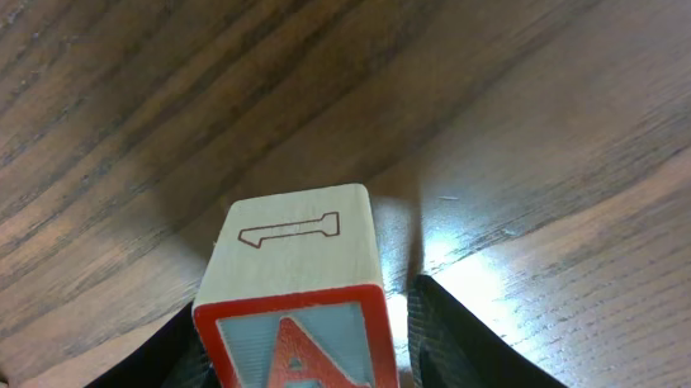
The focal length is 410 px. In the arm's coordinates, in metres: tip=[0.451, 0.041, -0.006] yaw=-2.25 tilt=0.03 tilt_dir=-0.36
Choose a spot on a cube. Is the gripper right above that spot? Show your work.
Cube: pixel (289, 307)
Spot straight below the gripper: (317, 292)
Gap right in the image ≈ -0.005 m
Gap up in the image ≈ 0.023 m, after correcting for the viewing angle (in raw pixels, the point is below the landing spot)
Image right, in the arm's axes = (cos(yaw), sin(yaw)) = (cos(-2.25), sin(-2.25)) = (-0.628, -0.778)
Image up, in the arm's axes = (-sin(yaw), cos(yaw)) = (0.778, -0.628)
Move = gap right × image right + gap up × image up = -0.005 × (-0.628, -0.778) + 0.023 × (0.778, -0.628) = (0.021, -0.011) m
Goal = tip + move = (0.451, 0.041) + (0.021, -0.011) = (0.472, 0.030) m
Length of the move = √(0.021² + (-0.011)²) = 0.024 m
Lined up (within 0.02 m)? 0.024 ≥ 0.02, so no
